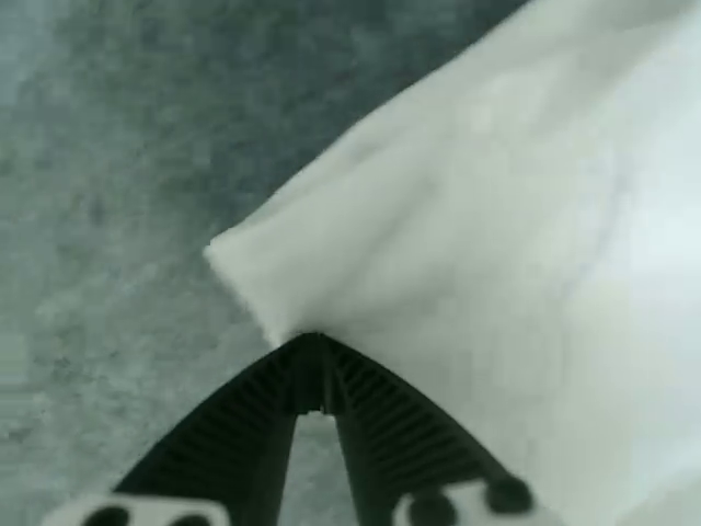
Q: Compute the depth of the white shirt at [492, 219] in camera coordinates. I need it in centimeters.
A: 11.9 cm
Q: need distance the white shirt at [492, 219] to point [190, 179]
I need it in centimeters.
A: 7.4 cm
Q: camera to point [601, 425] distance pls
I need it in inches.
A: 5.5 in
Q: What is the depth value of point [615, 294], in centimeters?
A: 12.5 cm
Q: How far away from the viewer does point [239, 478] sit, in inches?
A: 3.3 in
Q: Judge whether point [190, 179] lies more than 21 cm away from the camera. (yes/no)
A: No
